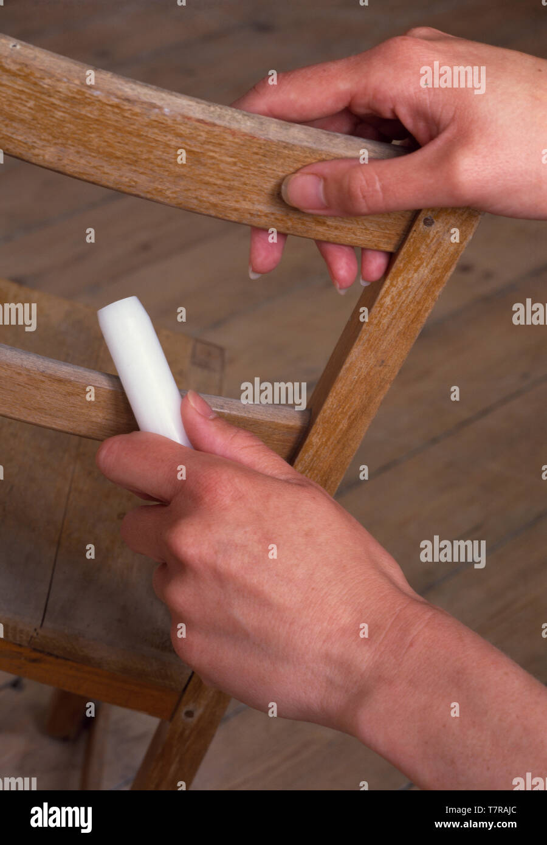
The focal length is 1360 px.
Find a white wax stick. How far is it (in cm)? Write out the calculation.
Pixel: (143, 368)
Opposite edges: (116, 301), (177, 442)
Apparent span = sqrt((177 - 116)^2 + (442 - 301)^2) = 154 px
Actual span ≈ 5.7 cm
Depth = focal length * actual span / apparent span = 1360 * 5.7 / 154 = 50.3 cm
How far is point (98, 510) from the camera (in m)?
0.682
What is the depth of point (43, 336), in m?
0.750
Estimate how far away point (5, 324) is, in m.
0.742
